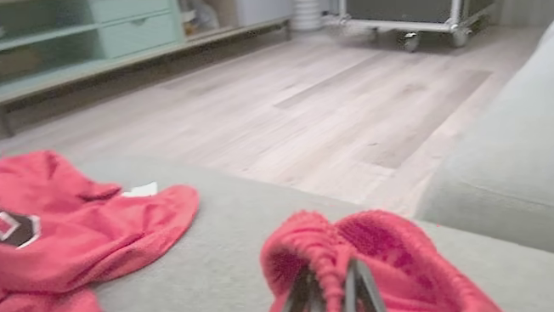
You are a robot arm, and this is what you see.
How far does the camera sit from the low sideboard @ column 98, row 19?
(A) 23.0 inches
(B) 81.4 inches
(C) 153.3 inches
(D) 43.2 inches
(B)

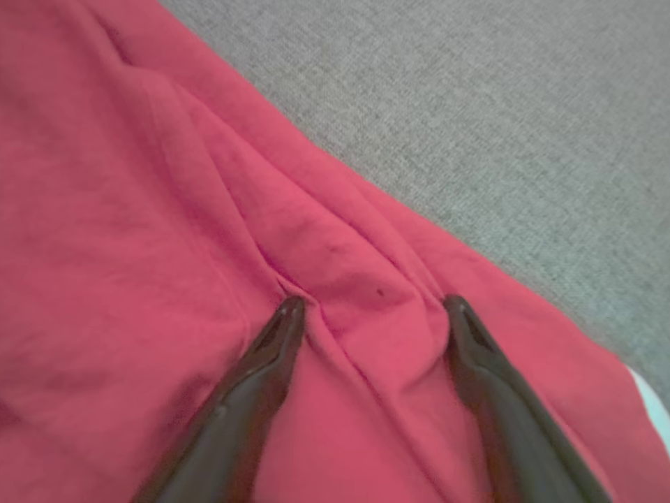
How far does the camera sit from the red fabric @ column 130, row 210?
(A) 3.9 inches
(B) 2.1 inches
(A)

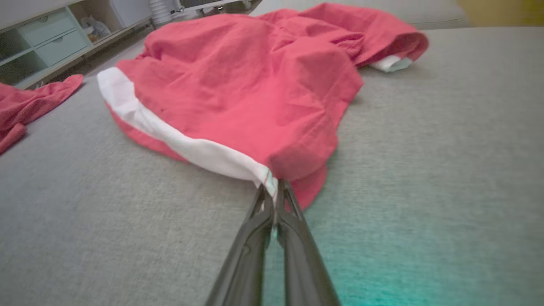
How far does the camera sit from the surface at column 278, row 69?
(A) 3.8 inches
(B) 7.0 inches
(B)

